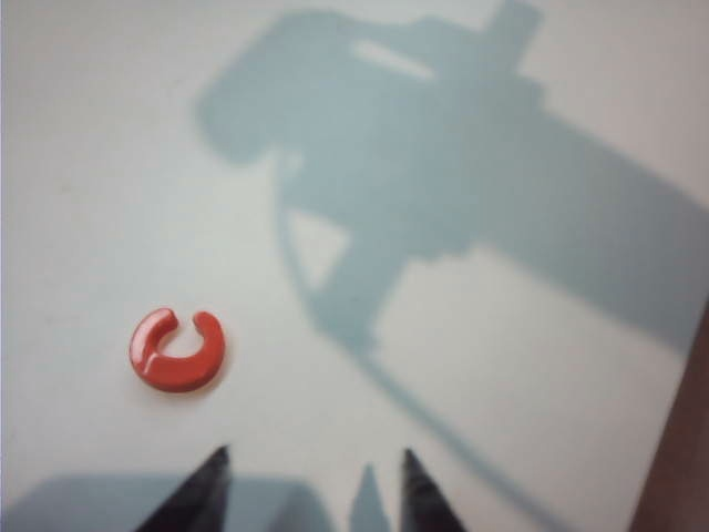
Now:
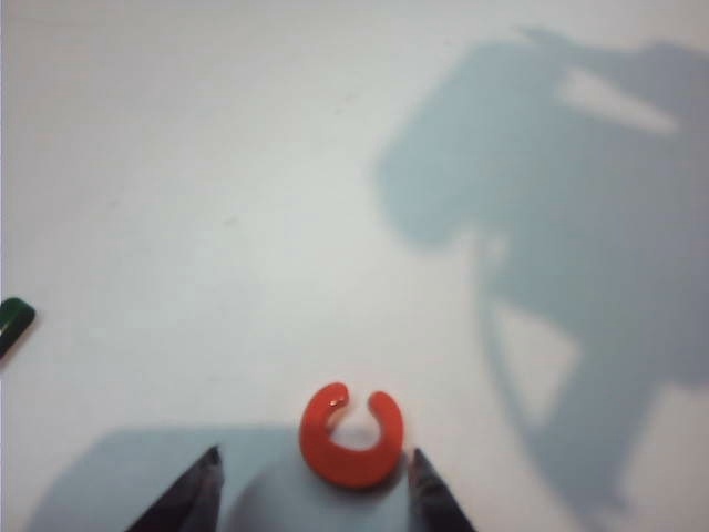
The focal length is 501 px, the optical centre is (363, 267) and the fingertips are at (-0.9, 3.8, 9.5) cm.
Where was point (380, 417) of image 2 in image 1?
[202, 330]
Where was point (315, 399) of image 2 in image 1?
[143, 322]
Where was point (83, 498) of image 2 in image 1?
out of view
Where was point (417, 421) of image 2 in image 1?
[239, 340]
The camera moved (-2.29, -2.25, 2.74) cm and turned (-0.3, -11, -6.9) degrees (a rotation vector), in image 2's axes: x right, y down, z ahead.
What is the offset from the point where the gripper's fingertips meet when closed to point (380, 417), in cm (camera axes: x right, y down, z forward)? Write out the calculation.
Same point in image 1: (202, 330)
Lens distortion: small
Corrected for the turn = (202, 330) rotated by (0.3, 11, 6.9) degrees = (297, 311)
Parallax in y = 311 − 417 = -106 px
Pixels from centre = 311 − 267 = 44 px
Depth = (focal length × move down − pixels from centre × move ahead) / parallax = (501 × (-2.25) − 44 × 2.74) / (-106) = (-1127.25 − 120.56) / (-106) = -1247.81 / (-106) = 11.8 cm
Right of the camera = (x − centre x) × depth / focal length = (380 − 363) × 11.8 / 501 = 0.4 cm
Down from the camera = (y − centre y) × depth / focal length = (417 − 267) × 11.8 / 501 = 3.5 cm
From the fingertips = (right, down, depth) − fingertips = (0.4, 3.5, 11.8) − (-0.9, 3.8, 9.5) = (1.3, -0.3, 2.3) cm
Between the fingers? no
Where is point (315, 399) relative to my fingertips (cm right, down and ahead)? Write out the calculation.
Same point in image 1: (143, 322)
Lens distortion: small
Corrected for the turn = (143, 322) rotated by (0.3, 11, 6.9) degrees = (245, 296)
Parallax in y = 296 − 399 = -103 px
Pixels from centre = 296 − 267 = 29 px
Depth = (focal length × move down − pixels from centre × move ahead) / parallax = (501 × (-2.25) − 29 × 2.74) / (-103) = (-1127.25 − 79.46) / (-103) = -1206.71 / (-103) = 11.7 cm
Right of the camera = (x − centre x) × depth / focal length = (315 − 363) × 11.7 / 501 = -1.1 cm
Down from the camera = (y − centre y) × depth / focal length = (399 − 267) × 11.7 / 501 = 3.1 cm
From the fingertips = (right, down, depth) − fingertips = (-1.1, 3.1, 11.7) − (-0.9, 3.8, 9.5) = (-0.2, -0.7, 2.2) cm
Between the fingers? no
